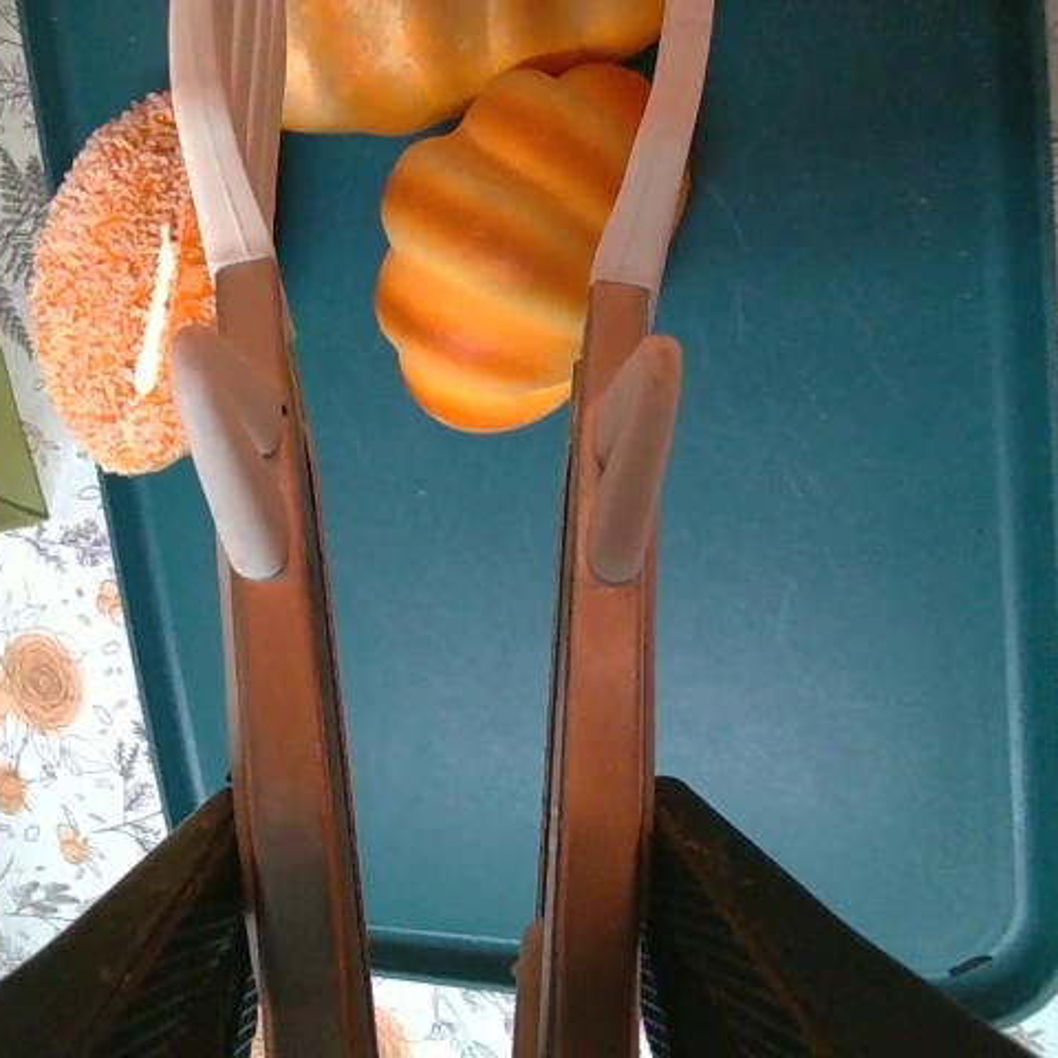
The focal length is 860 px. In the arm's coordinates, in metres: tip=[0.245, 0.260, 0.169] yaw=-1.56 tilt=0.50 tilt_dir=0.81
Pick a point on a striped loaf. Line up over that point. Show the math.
Striped loaf: at (505, 265)
Where the gripper would land: (448, 824)
Gap right in the image ≈ -0.023 m, after correcting for the viewing angle (in raw pixels, the point is right of the landing spot)
Gap up in the image ≈ 0.079 m
Image right, in the arm's axes = (cos(yaw), sin(yaw)) = (cos(-1.56), sin(-1.56)) = (0.011, -1.000)
Image up, in the arm's axes = (-sin(yaw), cos(yaw)) = (1.000, 0.011)
Move = gap right * image right + gap up * image up = -0.023 * (0.011, -1.000) + 0.079 * (1.000, 0.011) = (0.079, 0.024) m
Goal = tip + move = (0.245, 0.260) + (0.079, 0.024) = (0.324, 0.284) m
Length of the move = sqrt(0.079^2 + 0.024^2) = 0.083 m
Lined up already (within 0.02 m)? 0.083 >= 0.02, so no
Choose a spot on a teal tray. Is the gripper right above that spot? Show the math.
Teal tray: at (825, 552)
Where the gripper would land: (448, 824)
Gap right in the image ≈ 0.046 m
Gap up in the image ≈ 0.011 m
Image right, in the arm's axes = (cos(yaw), sin(yaw)) = (cos(-1.56), sin(-1.56)) = (0.011, -1.000)
Image up, in the arm's axes = (-sin(yaw), cos(yaw)) = (1.000, 0.011)
Move = gap right * image right + gap up * image up = 0.046 * (0.011, -1.000) + 0.011 * (1.000, 0.011) = (0.012, -0.046) m
Goal = tip + move = (0.245, 0.260) + (0.012, -0.046) = (0.257, 0.214) m
Length of the move = sqrt(0.012^2 + (-0.046)^2) = 0.048 m
Lined up (within 0.02 m)? 0.048 >= 0.02, so no
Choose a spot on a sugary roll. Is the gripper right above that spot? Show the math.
Sugary roll: at (120, 309)
Where the gripper would land: (448, 824)
Gap right in the image ≈ -0.129 m
Gap up in the image ≈ 0.076 m
Image right, in the arm's axes = (cos(yaw), sin(yaw)) = (cos(-1.56), sin(-1.56)) = (0.011, -1.000)
Image up, in the arm's axes = (-sin(yaw), cos(yaw)) = (1.000, 0.011)
Move = gap right * image right + gap up * image up = -0.129 * (0.011, -1.000) + 0.076 * (1.000, 0.011) = (0.075, 0.130) m
Goal = tip + move = (0.245, 0.260) + (0.075, 0.130) = (0.320, 0.390) m
Length of the move = sqrt(0.075^2 + 0.130^2) = 0.150 m
Lined up (within 0.02 m)? 0.150 >= 0.02, so no
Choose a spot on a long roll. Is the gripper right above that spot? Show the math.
Long roll: at (428, 45)
Where the gripper would land: (448, 824)
Gap right in the image ≈ -0.046 m
Gap up in the image ≈ 0.134 m
Image right, in the arm's axes = (cos(yaw), sin(yaw)) = (cos(-1.56), sin(-1.56)) = (0.011, -1.000)
Image up, in the arm's axes = (-sin(yaw), cos(yaw)) = (1.000, 0.011)
Move = gap right * image right + gap up * image up = -0.046 * (0.011, -1.000) + 0.134 * (1.000, 0.011) = (0.133, 0.047) m
Goal = tip + move = (0.245, 0.260) + (0.133, 0.047) = (0.378, 0.307) m
Length of the move = sqrt(0.133^2 + 0.047^2) = 0.141 m
Lined up (within 0.02 m)? 0.141 >= 0.02, so no
